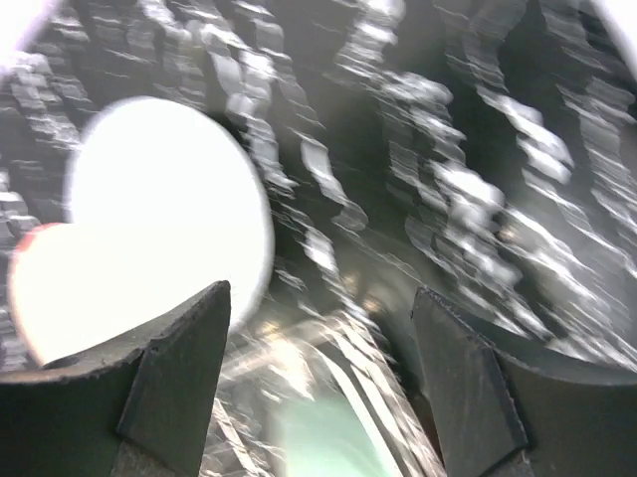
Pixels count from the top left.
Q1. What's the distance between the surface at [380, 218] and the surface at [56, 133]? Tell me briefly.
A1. Estimated: 14.5 inches.

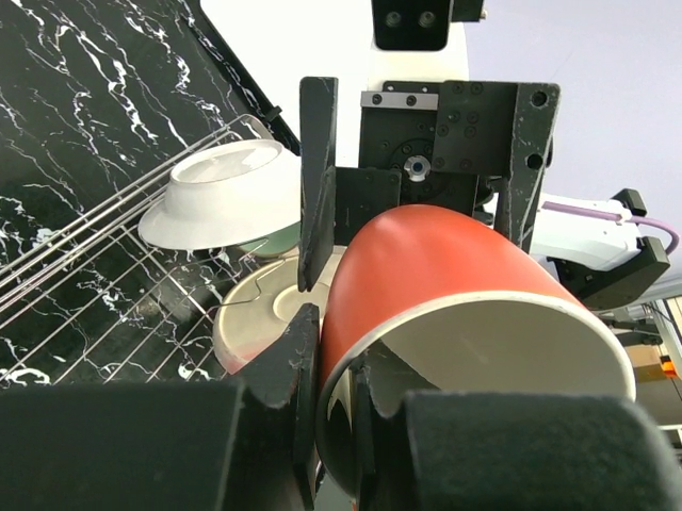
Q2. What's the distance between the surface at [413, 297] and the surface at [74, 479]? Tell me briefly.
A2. Estimated: 3.0 inches.

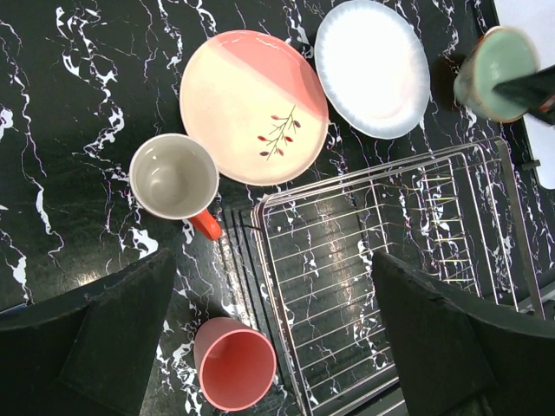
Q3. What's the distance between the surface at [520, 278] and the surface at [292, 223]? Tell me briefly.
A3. Estimated: 20.1 inches.

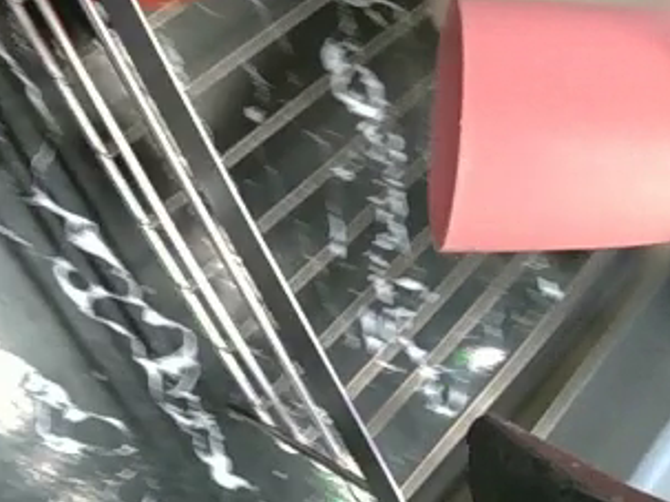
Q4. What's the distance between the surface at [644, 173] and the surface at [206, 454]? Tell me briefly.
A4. Estimated: 8.2 inches.

